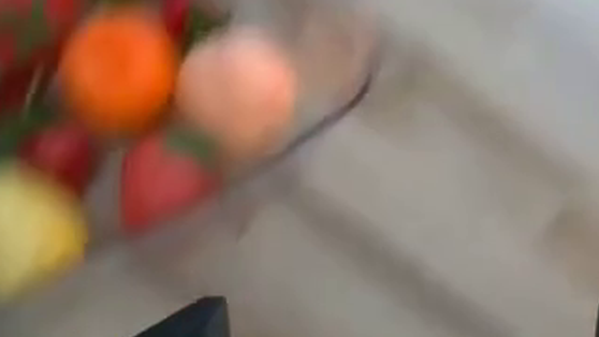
In the camera image, which one lacks the other on its left side: the peach-coloured ball or the yellow fruit @ <12, 227>?
Options: the peach-coloured ball | the yellow fruit
the yellow fruit
Scrolling through this picture from its upper end, which of the yellow fruit @ <12, 227> or the peach-coloured ball do you come across first?
Options: the yellow fruit | the peach-coloured ball
the peach-coloured ball
If the peach-coloured ball is to end up where the yellow fruit @ <12, 227> is now, must it go right or left in the camera view?
Options: left | right
left
If this photo were flipped upside down, would the peach-coloured ball appear above the yellow fruit @ <12, 227>?
Options: yes | no
no
